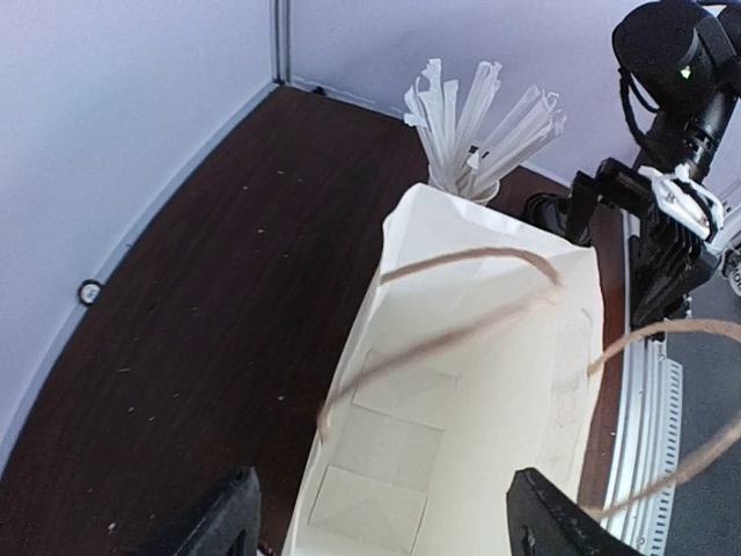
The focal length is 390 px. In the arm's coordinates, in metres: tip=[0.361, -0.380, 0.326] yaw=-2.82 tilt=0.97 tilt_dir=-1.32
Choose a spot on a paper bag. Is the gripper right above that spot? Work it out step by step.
Paper bag: at (415, 463)
Spot straight below the gripper: (351, 497)
Error right in the picture ≈ 0.061 m
Error up in the picture ≈ 0.035 m
Picture right, in the arm's axes = (cos(yaw), sin(yaw)) = (cos(-2.82), sin(-2.82)) = (-0.949, -0.316)
Picture up, in the arm's axes = (-sin(yaw), cos(yaw)) = (0.316, -0.949)
Move = error right · picture right + error up · picture up = 0.061 · (-0.949, -0.316) + 0.035 · (0.316, -0.949) = (-0.047, -0.052) m
New position = tip + move = (0.361, -0.380) + (-0.047, -0.052) = (0.314, -0.432) m
Distance to move = √((-0.047)² + (-0.052)²) = 0.070 m
Lined up (within 0.02 m)? 0.070 ≥ 0.02, so no
